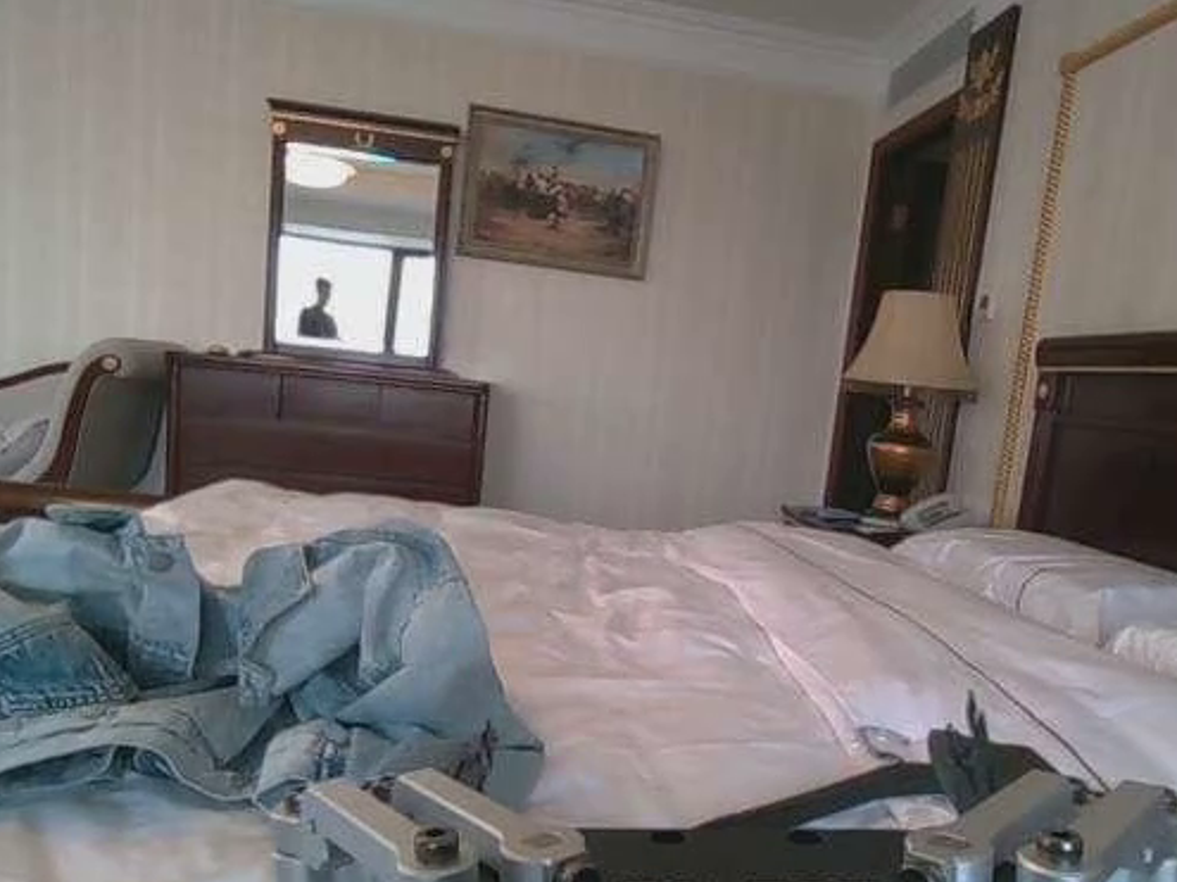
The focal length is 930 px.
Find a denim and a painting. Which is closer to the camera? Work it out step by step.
Denim: at (86, 659), depth ≈ 71.9 cm
Painting: at (555, 189), depth ≈ 391.3 cm
Depths: 71.9 < 391.3
Closer: denim
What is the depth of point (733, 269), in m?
4.109
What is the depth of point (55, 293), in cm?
366.0
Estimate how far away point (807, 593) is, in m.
1.387
